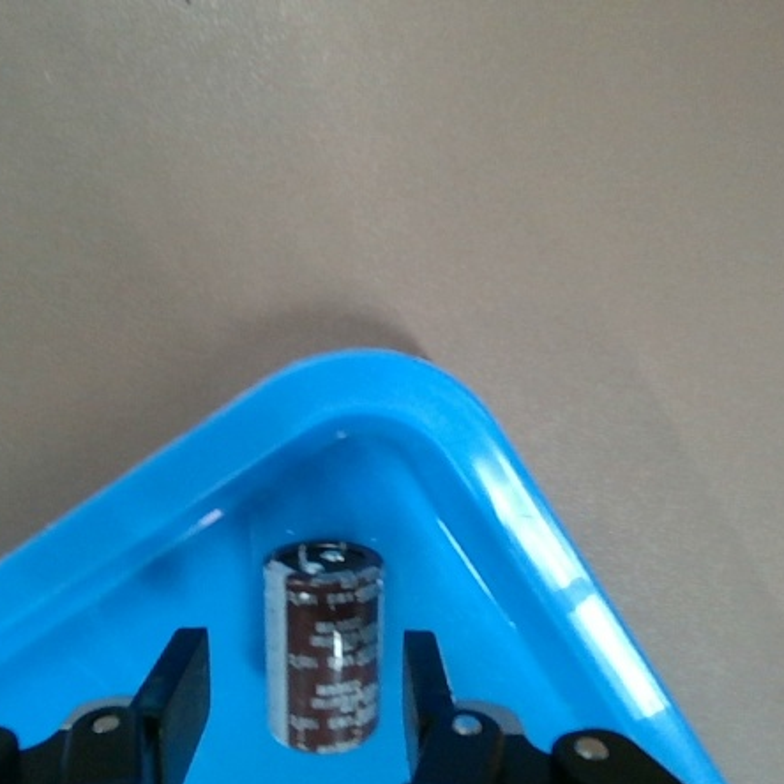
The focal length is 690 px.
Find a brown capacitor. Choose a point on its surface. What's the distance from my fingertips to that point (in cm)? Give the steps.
Where the fingertips would meet: at (303, 690), depth ≈ 16.4 cm
Brown capacitor: at (327, 645), depth ≈ 16.1 cm
Forward = object depth - fingertip depth = 16.1 - 16.4 = -0.3 cm
Right of the fingertips ≈ 0.6 cm
Down from the fingertips ≈ -1.2 cm
Distance = √(forward² + right² + down²) = √((-0.3)² + 0.6² + (-1.2)²) = 1.4 cm
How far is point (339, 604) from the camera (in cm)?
16.0
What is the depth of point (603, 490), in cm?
18.7
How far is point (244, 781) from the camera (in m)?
0.20
